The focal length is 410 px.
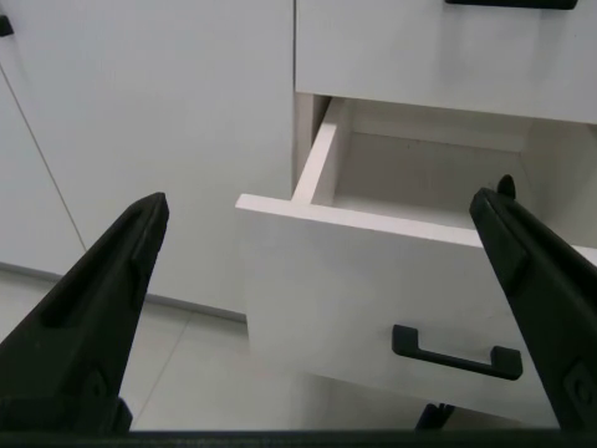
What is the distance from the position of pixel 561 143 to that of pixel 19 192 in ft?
2.635

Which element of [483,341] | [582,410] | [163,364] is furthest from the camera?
[163,364]

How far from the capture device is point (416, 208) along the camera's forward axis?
56.9 cm

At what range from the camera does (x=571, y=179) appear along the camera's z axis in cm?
49.5

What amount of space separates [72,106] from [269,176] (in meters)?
0.270

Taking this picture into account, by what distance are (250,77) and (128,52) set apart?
0.145 m

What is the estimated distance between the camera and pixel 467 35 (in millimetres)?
380

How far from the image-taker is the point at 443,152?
656 millimetres

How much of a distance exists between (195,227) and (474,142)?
462 mm

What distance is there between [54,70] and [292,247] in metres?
0.409

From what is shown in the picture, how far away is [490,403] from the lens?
38.7cm

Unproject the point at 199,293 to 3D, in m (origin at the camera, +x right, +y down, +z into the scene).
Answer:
(-0.173, 0.121, 0.703)

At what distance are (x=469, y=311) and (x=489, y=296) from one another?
0.072 feet

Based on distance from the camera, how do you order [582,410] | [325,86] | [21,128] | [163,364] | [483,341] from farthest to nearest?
[163,364]
[21,128]
[325,86]
[483,341]
[582,410]

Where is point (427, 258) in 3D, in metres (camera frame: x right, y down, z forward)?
(0.088, 0.024, 0.281)

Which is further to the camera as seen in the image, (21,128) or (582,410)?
(21,128)

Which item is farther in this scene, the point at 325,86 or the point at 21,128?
the point at 21,128

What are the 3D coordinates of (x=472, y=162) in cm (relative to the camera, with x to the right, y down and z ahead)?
(27.1, -9.6, 64.1)

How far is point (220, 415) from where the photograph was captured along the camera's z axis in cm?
68.5

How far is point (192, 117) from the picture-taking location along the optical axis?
0.494 metres

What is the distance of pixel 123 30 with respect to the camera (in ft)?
1.464

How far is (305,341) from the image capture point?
0.387 meters

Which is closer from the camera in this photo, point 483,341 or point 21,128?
point 483,341
